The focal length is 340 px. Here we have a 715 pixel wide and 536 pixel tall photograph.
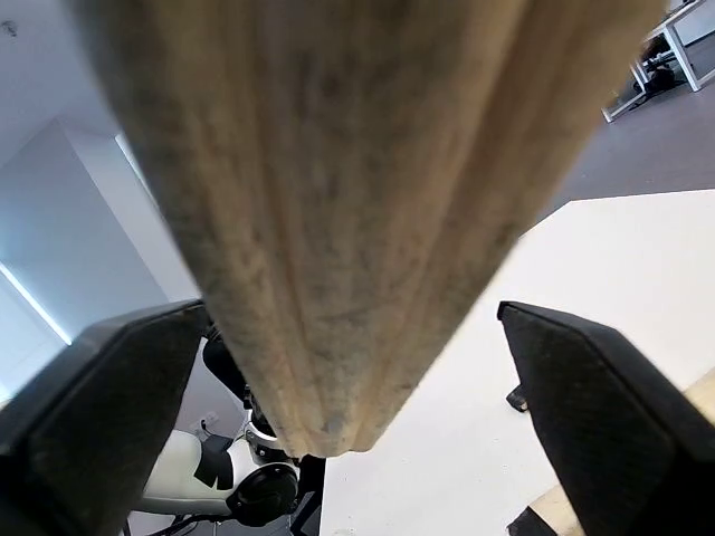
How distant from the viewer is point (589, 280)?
47.3 cm

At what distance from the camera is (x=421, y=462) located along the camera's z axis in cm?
38.0

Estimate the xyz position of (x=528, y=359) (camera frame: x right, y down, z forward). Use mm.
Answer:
(43, 18, 85)

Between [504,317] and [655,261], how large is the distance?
1.509 feet

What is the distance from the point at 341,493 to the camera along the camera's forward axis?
42.2 cm

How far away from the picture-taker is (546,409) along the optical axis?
7.8 cm

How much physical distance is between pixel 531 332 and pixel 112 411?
91 millimetres

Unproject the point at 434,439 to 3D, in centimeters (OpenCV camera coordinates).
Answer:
(9.1, 18.0, 40.0)

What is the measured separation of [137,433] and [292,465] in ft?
1.157

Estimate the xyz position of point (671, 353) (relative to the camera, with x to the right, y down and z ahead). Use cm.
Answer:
(28.2, 5.9, 30.1)

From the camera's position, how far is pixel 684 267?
380mm

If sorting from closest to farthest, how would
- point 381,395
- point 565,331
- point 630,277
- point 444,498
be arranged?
1. point 565,331
2. point 381,395
3. point 444,498
4. point 630,277

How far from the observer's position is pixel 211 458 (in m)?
0.365

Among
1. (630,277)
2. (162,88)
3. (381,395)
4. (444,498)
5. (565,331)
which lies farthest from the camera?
(630,277)

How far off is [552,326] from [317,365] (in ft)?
0.180

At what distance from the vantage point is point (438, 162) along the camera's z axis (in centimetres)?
5.4

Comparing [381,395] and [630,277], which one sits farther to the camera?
[630,277]

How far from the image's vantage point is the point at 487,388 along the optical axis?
1.367 ft

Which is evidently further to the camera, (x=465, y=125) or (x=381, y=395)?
(x=381, y=395)

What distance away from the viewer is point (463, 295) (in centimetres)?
6.7

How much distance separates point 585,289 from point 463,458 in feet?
0.952

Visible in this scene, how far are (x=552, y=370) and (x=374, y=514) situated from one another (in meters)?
0.363

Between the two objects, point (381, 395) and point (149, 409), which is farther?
point (381, 395)
